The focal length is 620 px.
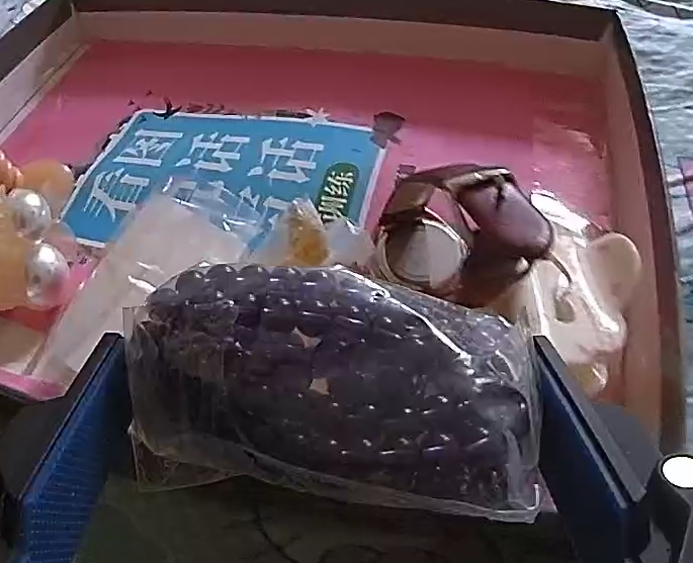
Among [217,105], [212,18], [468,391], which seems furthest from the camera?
[212,18]

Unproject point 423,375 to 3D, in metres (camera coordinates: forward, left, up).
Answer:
(0.092, -0.011, -0.014)

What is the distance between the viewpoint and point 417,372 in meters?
0.09

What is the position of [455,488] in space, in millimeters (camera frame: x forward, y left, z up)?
(89, -16, -31)

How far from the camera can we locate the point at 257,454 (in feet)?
0.32

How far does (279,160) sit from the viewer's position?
0.792 ft

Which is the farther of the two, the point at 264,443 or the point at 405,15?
the point at 405,15

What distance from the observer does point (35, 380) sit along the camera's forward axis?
6.98 inches

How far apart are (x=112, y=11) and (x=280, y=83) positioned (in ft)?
0.39

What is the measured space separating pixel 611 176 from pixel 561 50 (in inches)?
2.95

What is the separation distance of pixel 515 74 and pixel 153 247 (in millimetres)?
182

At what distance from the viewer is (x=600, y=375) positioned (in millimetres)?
136

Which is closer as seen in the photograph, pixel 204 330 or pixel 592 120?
pixel 204 330

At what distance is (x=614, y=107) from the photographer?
0.23m

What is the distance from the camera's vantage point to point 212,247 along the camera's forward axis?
0.20 metres

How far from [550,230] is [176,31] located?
0.853ft

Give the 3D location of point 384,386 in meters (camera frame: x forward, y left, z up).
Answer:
(0.093, -0.006, -0.016)

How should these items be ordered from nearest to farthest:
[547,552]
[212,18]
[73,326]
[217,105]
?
[547,552], [73,326], [217,105], [212,18]

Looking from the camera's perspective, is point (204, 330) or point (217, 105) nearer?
point (204, 330)

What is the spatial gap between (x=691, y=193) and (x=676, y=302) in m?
0.09

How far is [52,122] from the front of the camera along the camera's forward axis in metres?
0.28

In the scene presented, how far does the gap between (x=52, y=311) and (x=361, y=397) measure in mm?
152

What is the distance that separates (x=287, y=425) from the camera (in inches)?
3.73
